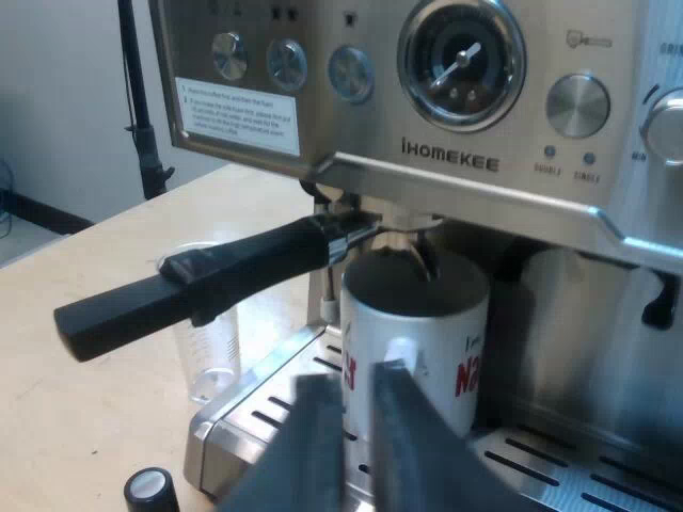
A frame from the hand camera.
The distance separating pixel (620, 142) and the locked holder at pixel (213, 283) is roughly 16 cm.
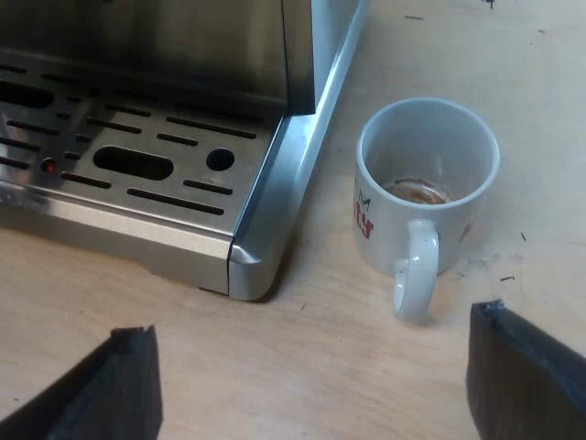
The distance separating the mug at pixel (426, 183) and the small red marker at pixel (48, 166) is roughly 27 cm.
